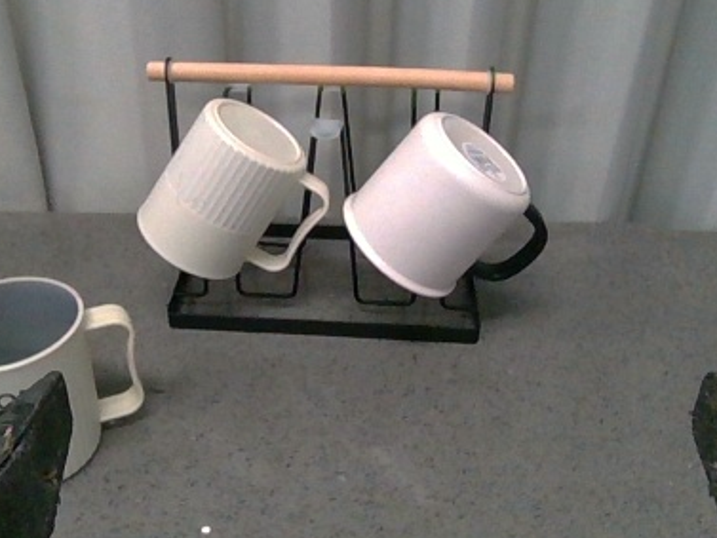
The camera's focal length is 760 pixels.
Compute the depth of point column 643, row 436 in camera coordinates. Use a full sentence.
The z-distance from the camera to point column 643, row 436 is 48.6 cm.

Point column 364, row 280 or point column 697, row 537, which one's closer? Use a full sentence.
The nearer to the camera, of point column 697, row 537 and point column 364, row 280, is point column 697, row 537.

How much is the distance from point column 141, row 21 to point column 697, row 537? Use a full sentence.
The distance from point column 141, row 21 to point column 697, row 537 is 51.8 cm.

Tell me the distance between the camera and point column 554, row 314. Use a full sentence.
The camera sees point column 554, row 314 at a depth of 58.8 cm.

